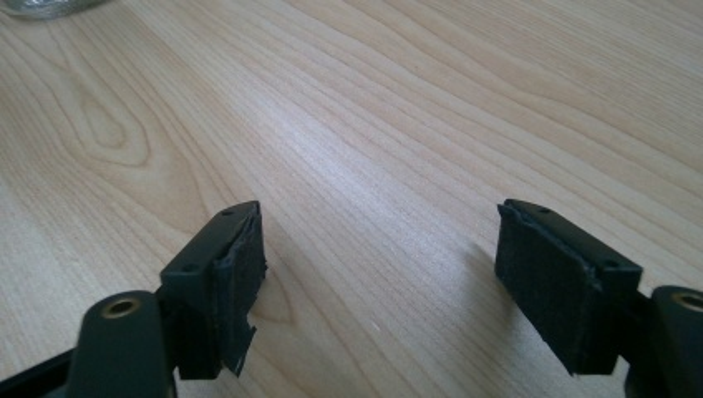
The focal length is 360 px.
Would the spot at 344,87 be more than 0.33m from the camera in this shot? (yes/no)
No.
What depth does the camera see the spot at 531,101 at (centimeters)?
14.0
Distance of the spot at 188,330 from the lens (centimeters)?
6.2
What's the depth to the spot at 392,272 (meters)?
0.106
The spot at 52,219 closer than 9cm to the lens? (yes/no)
No.
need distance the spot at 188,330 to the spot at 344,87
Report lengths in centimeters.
10.9
